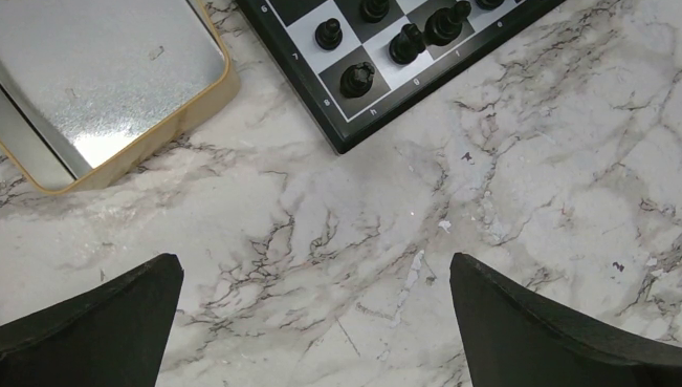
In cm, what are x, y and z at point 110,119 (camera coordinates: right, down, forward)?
(-13.6, -4.4, 26.6)

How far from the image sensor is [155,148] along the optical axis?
26.4 centimetres

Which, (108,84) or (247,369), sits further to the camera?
(247,369)

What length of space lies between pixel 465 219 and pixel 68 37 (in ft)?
0.87

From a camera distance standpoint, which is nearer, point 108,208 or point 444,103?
point 108,208

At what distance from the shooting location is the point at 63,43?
0.26 meters

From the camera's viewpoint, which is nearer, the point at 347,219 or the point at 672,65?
the point at 347,219

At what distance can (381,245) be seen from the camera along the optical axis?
295mm

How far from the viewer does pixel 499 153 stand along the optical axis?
0.992ft

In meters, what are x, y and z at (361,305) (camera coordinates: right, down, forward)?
(0.013, 0.073, 0.295)

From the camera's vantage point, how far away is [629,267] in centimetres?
32.0

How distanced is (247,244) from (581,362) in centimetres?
23.3

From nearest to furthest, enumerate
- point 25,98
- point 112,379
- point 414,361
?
1. point 112,379
2. point 25,98
3. point 414,361

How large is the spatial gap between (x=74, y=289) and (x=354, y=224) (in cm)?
17.6

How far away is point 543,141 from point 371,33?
0.14 m

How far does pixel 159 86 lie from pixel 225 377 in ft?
0.60

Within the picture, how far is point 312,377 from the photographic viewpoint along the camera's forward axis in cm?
29.3

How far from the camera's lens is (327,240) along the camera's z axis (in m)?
0.29

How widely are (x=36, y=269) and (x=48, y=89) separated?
106 mm

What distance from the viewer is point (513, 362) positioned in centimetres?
9.8

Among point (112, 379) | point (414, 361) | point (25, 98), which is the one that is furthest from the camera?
point (414, 361)

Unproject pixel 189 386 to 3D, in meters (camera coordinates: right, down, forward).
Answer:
(-0.097, 0.122, 0.283)

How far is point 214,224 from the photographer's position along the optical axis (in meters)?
0.28
